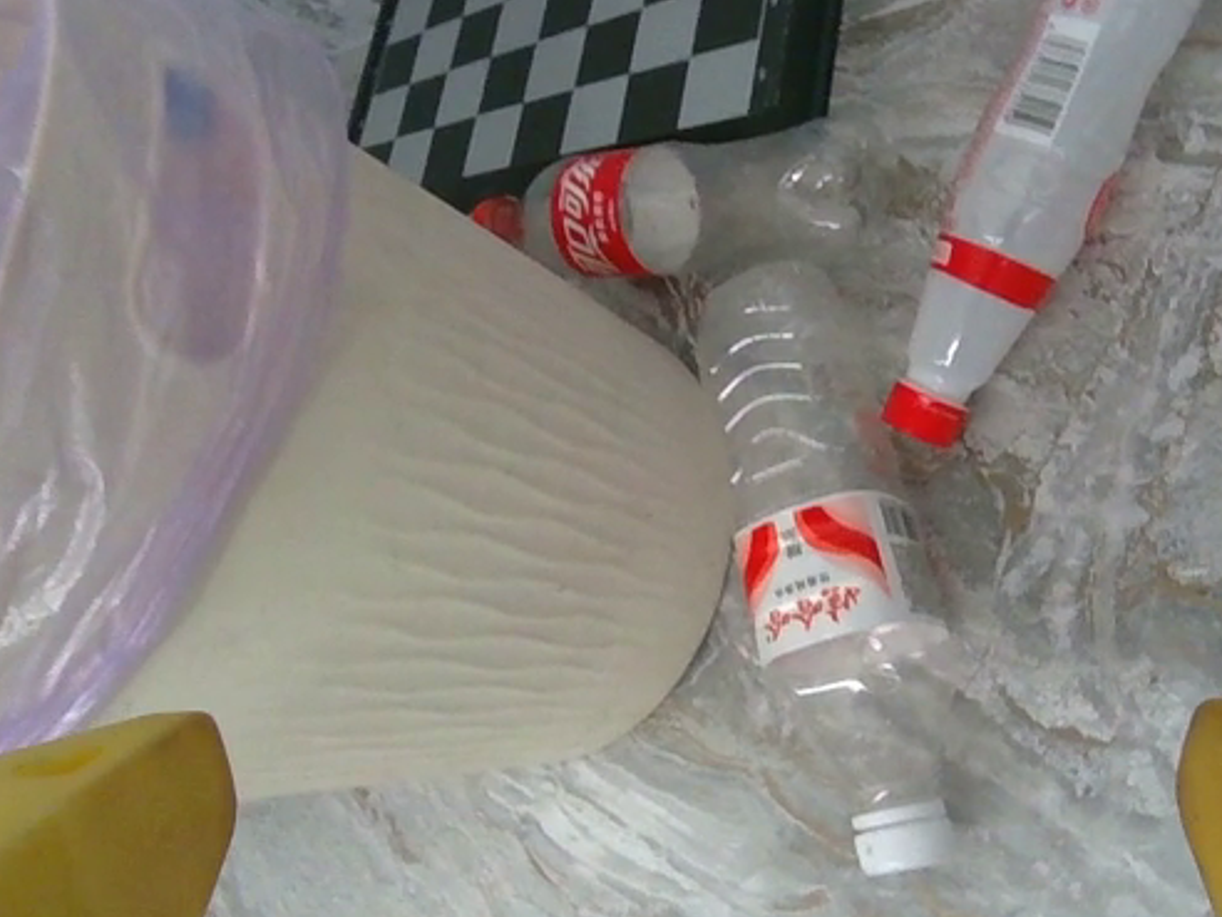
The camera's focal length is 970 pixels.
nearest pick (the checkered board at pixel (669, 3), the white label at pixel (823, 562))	The white label.
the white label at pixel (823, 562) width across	6.3 cm.
